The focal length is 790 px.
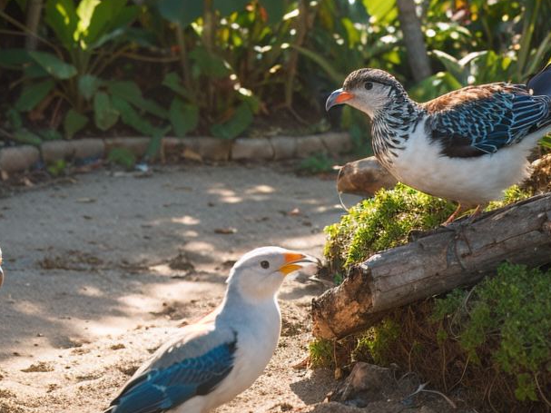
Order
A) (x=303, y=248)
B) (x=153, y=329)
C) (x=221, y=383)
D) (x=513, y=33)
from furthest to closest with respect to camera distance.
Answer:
(x=513, y=33) → (x=303, y=248) → (x=153, y=329) → (x=221, y=383)

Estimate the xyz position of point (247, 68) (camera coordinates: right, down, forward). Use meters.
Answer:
(-0.33, -1.64, 9.33)

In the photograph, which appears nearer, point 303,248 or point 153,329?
point 153,329

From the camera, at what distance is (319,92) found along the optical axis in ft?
31.4

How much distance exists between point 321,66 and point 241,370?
660cm

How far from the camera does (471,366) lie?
358cm

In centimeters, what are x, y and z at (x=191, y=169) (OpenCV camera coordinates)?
(-91, -41, 858)

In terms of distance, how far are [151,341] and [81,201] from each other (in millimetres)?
3088

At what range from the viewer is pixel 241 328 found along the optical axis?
3342 millimetres

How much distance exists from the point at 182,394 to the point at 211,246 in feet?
10.6

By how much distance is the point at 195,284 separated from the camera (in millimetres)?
5646

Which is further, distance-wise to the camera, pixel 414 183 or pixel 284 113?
pixel 284 113

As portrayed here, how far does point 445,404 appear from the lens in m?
3.59

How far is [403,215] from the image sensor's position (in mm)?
4587

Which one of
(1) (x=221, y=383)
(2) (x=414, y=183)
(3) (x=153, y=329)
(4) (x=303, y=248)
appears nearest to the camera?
(1) (x=221, y=383)

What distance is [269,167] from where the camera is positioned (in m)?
8.73

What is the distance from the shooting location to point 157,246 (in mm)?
6416

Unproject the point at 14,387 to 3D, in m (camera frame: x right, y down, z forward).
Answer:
(-1.35, 0.94, 4.09)

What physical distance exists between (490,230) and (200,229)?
3566 millimetres

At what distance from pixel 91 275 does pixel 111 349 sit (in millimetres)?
1320

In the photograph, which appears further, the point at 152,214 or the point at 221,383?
the point at 152,214

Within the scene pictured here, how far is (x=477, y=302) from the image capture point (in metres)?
3.48

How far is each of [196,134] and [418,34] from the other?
277 centimetres
